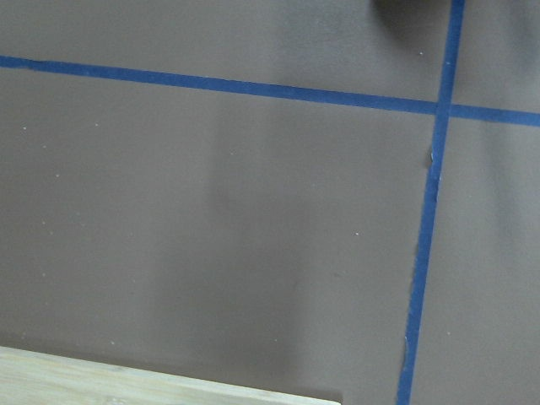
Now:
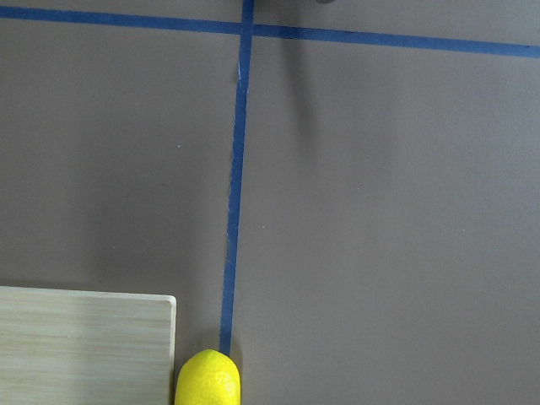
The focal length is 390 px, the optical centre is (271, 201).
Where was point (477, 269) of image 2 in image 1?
out of view
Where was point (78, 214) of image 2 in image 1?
[241, 299]
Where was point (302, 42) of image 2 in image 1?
[508, 126]
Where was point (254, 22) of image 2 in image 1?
[452, 102]
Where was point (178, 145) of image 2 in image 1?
[356, 232]
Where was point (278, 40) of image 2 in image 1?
[479, 122]
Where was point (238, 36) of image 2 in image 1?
[432, 117]
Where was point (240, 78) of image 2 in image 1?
[433, 162]
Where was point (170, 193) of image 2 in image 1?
[344, 285]
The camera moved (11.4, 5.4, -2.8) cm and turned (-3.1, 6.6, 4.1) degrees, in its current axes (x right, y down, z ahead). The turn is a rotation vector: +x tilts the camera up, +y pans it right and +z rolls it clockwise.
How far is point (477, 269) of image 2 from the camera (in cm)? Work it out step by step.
Same point in image 1: out of view, so can't triangulate
Depth ≈ 35.2 cm
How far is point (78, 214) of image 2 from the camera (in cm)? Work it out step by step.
Same point in image 1: (241, 299)
Lens distortion: small
Corrected for the turn = (241, 299) rotated by (3.1, -6.6, -4.1) degrees = (202, 282)
Parallax in x = 202 − 78 = 124 px
Pixels from centre = 202 − 271 = -69 px
Depth = (focal length × move right − pixels from centre × move ahead) / parallax = (390 × 11.4 − (-69) × (-2.8)) / 124 = (4446 − 193.2) / 124 = 4252.8 / 124 = 34.3 cm
